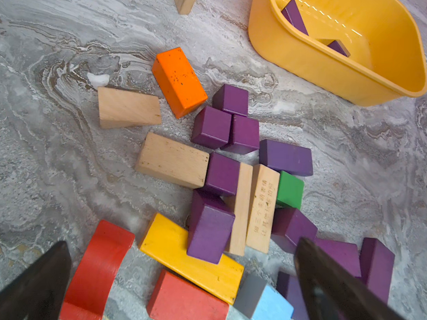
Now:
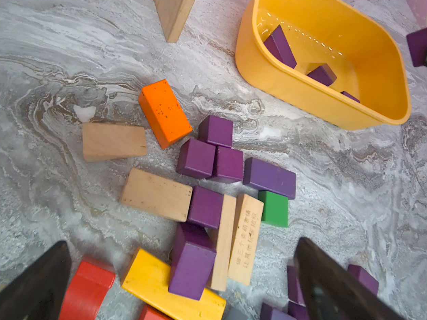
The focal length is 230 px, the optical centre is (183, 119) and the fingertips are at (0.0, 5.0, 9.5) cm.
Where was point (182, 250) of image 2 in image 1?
[200, 215]
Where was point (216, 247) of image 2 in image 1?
[234, 213]
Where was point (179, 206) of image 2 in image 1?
[196, 171]
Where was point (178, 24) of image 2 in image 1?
out of view
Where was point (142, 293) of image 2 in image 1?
[160, 256]
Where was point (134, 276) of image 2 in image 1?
[152, 239]
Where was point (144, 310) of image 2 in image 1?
[162, 273]
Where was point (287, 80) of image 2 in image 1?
[304, 50]
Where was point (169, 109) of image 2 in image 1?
[184, 76]
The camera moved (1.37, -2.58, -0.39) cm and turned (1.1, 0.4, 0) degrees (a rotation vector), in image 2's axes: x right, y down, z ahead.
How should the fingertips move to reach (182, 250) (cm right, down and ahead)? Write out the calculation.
In image 1: (200, 215)
Lens distortion: small
Corrected for the turn = (200, 215) rotated by (-1.1, -0.4, 0) degrees = (199, 220)
Disparity in y = 220 - 250 = -30 px
Pixels from centre = 220 - 119 = 101 px
Depth = (focal length * move down - pixels from centre * move ahead) / disparity = (230 * (-2.58) - 101 * (-0.39)) / (-30) = (-593.4 - (-39.39)) / (-30) = -554.01 / (-30) = 18.5 cm
Right of the camera ≈ -0.1 cm
Down from the camera ≈ 9.9 cm
Offset = (right, down, depth) - fingertips = (-0.1, 9.9, 18.5) - (0.0, 5.0, 9.5) = (-0.1, 4.9, 9.0) cm
Between the fingers? no
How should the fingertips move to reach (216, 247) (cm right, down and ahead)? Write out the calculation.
In image 1: (234, 213)
Lens distortion: small, but non-square pixels can throw off triangulation
Depth ≈ 20.9 cm
Right of the camera ≈ 3.0 cm
Down from the camera ≈ 10.9 cm
Offset = (right, down, depth) - fingertips = (3.0, 10.9, 20.9) - (0.0, 5.0, 9.5) = (3.0, 5.9, 11.4) cm
Between the fingers? no
